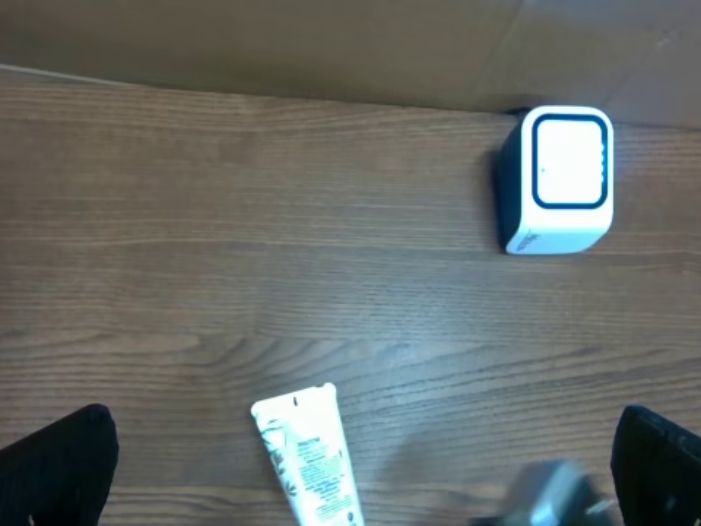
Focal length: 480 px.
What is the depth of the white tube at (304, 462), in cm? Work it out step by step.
Actual span ≈ 6.0 cm
Edges: (275, 469), (348, 453)
Span in pixels = √((348 - 275)² + (469 - 453)²) = 75 px
Depth = focal length · actual span / span in pixels = 480 · 6.0 / 75 = 38.4 cm
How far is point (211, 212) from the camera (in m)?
0.454
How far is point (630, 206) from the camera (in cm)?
50.7
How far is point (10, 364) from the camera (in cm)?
39.6
